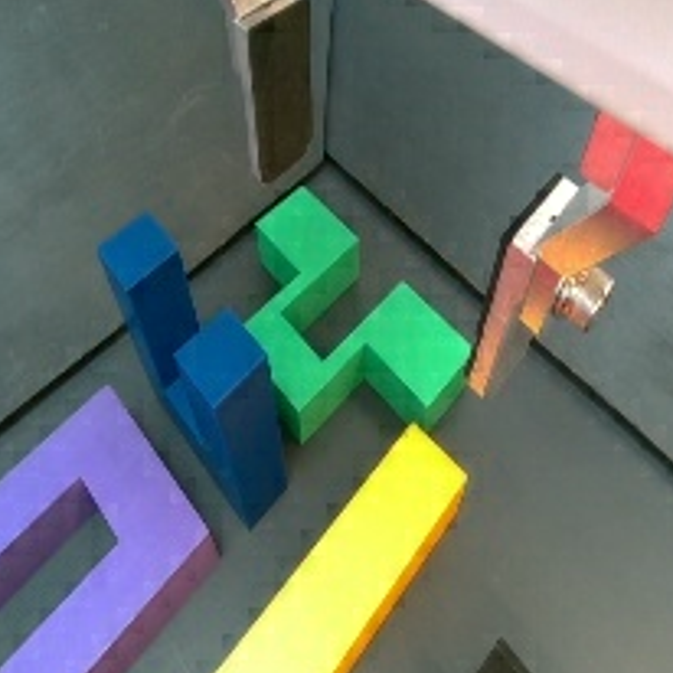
> What's the distance between the purple block at (151, 524) and the green stepped block at (413, 341) (millimeters)? Roughly is fine. Don't use digits.
One hundred sixty-six millimetres.
> What's the distance between the spot at pixel (508, 560) and the spot at pixel (295, 122) (millimeters)? Roughly is fine. Don't use digits.
Two hundred eleven millimetres.
> What's the distance between the spot at pixel (403, 648) and the spot at pixel (17, 455) (millimeters)? Roughly is fine. Don't use digits.
Two hundred forty-six millimetres.
